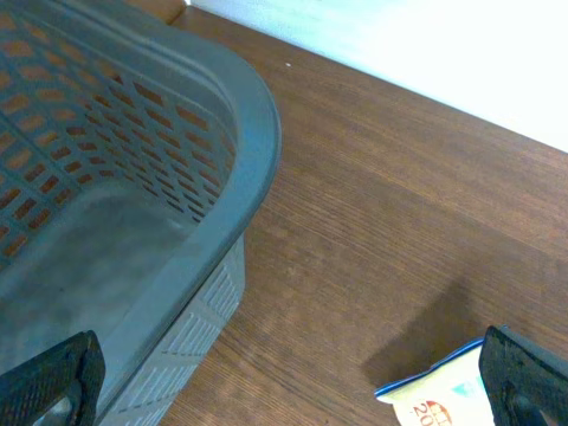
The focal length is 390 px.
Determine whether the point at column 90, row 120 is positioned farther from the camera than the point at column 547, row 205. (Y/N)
N.
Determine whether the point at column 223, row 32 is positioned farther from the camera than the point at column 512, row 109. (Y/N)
Y.
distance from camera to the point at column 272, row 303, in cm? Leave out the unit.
42.8
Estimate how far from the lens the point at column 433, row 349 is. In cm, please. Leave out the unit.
39.8
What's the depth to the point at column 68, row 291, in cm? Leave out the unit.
41.3
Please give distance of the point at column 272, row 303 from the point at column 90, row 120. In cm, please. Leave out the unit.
26.1
